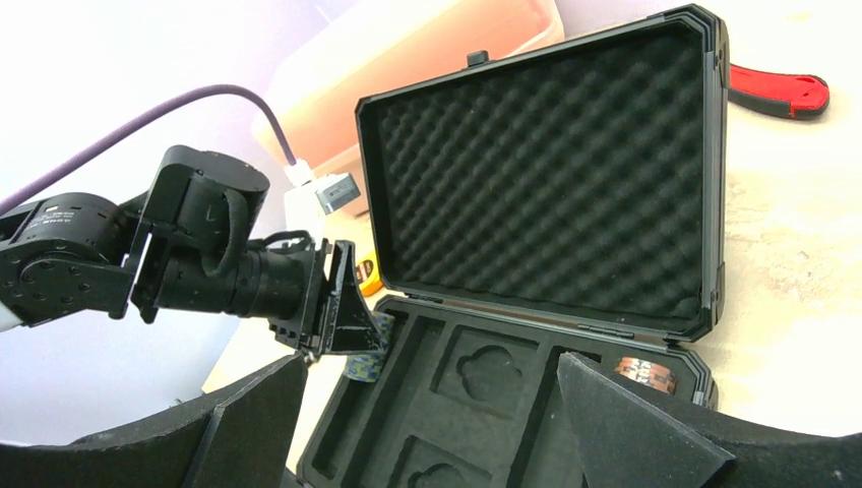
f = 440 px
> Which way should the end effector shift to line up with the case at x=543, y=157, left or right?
Right.
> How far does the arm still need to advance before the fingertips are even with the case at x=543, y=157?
0.229 meters.
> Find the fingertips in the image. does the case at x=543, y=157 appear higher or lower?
Higher.
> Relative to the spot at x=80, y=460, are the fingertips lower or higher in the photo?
Higher.
